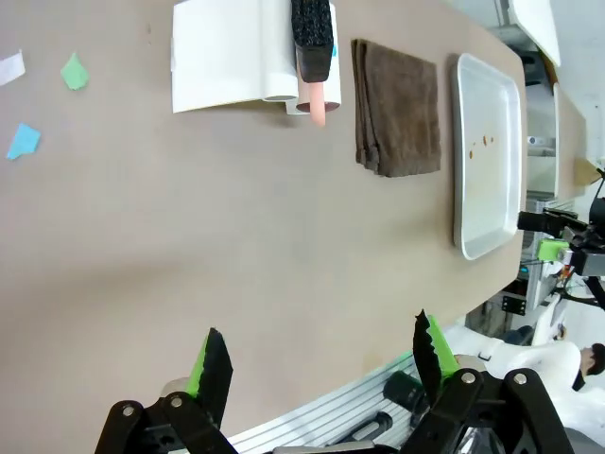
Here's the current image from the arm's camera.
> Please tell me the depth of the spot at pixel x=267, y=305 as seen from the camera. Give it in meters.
0.357
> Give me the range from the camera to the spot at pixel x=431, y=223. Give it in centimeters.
51.8
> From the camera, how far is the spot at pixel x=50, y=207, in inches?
8.4
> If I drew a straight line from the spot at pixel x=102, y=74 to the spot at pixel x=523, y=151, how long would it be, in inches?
35.9
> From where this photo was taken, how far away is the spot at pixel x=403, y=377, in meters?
0.786
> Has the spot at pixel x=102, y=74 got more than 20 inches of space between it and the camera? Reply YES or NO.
NO
